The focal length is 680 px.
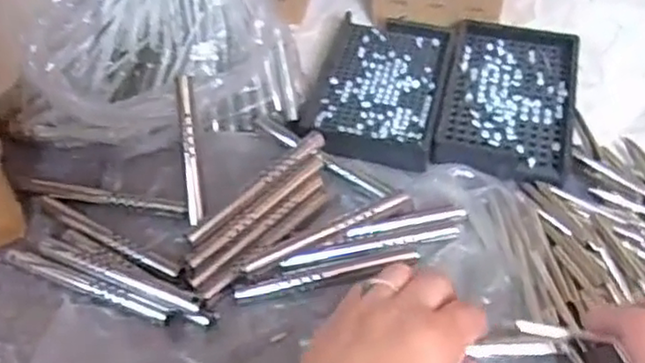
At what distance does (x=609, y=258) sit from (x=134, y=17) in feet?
1.101

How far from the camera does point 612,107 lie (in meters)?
0.497

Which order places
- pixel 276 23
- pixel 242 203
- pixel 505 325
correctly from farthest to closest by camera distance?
pixel 276 23 → pixel 242 203 → pixel 505 325

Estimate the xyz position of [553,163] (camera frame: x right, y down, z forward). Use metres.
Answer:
(0.153, -0.012, 0.450)

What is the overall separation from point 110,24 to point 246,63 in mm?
93

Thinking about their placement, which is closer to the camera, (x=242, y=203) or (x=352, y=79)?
(x=242, y=203)

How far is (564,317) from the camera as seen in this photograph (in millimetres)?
386

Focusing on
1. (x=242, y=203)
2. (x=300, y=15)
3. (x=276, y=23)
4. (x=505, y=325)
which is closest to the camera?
(x=505, y=325)

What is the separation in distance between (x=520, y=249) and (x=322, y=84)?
186 millimetres

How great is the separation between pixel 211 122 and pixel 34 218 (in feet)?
0.436

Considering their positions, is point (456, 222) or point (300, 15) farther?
point (300, 15)

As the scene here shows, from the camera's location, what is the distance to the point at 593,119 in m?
0.493

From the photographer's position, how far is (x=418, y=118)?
18.68 inches

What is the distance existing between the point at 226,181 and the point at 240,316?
0.091m

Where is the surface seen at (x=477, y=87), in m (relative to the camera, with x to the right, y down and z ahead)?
(0.113, -0.068, 0.496)

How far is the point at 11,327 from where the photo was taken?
0.389 m

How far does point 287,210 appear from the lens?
43.0 centimetres

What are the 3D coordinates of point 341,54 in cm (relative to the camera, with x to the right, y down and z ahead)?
(1.5, -9.8, 52.1)

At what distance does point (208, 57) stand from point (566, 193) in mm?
255

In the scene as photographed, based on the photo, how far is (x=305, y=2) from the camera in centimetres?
58.2

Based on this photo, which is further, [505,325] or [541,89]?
[541,89]

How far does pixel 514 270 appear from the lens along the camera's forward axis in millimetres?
403

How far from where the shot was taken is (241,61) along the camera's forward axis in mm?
468
